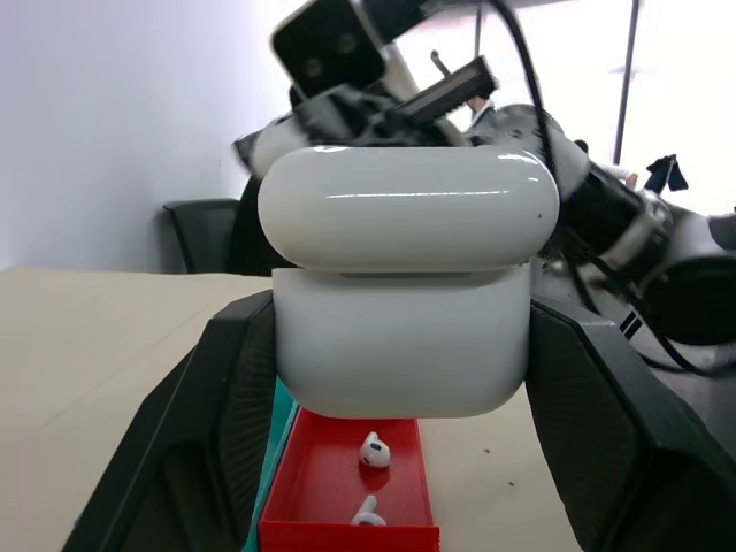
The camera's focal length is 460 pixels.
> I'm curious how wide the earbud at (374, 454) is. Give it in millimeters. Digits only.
18
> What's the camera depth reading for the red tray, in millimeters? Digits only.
269
